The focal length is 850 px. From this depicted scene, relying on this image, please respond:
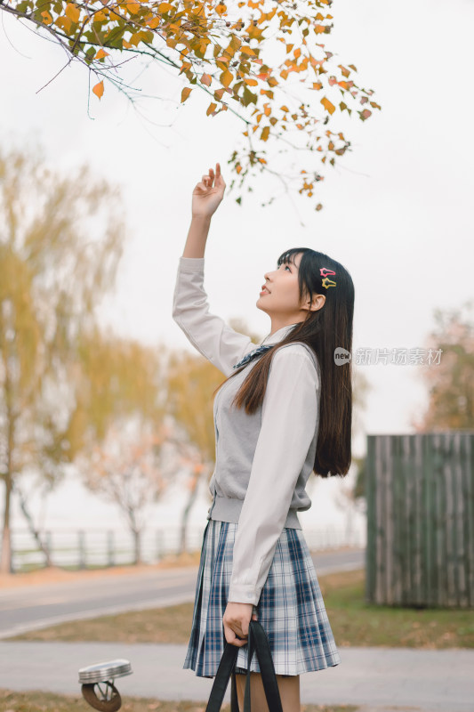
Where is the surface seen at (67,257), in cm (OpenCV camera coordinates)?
(-378, -219, 1895)

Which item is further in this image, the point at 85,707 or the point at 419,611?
the point at 419,611

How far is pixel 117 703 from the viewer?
158 inches

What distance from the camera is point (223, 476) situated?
253cm

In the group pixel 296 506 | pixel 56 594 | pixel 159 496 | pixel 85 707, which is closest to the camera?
pixel 296 506

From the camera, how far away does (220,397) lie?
2.63 meters

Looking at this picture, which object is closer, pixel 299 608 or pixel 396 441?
pixel 299 608

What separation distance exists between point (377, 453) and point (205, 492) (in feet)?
63.2

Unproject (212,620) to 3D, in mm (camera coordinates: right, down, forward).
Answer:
(-73, 779, 2504)

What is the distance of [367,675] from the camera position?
20.0 feet

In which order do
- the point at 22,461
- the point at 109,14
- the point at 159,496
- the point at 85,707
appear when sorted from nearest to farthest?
the point at 109,14 → the point at 85,707 → the point at 22,461 → the point at 159,496

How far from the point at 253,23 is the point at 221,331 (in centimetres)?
166

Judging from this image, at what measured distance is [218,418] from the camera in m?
2.62

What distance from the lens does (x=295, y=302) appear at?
2719mm

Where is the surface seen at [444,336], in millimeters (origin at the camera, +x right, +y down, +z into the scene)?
(5291, -488, 21719)

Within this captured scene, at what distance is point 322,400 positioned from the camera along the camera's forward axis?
2.61 metres

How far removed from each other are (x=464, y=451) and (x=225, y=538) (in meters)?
7.90

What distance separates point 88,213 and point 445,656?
1455cm

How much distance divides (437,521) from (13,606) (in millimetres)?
6238

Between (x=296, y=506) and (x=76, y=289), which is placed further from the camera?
(x=76, y=289)

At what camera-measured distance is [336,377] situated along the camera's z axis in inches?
103

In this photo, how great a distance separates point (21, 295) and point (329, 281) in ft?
53.2

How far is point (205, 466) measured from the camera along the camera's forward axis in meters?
28.0
